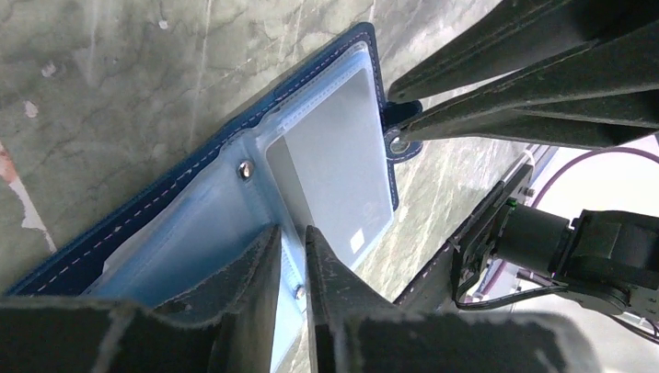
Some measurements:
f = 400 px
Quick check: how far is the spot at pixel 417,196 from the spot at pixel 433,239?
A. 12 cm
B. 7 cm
B. 7 cm
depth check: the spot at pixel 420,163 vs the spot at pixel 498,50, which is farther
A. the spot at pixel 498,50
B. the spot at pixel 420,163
B. the spot at pixel 420,163
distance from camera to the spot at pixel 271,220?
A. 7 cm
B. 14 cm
B. 14 cm
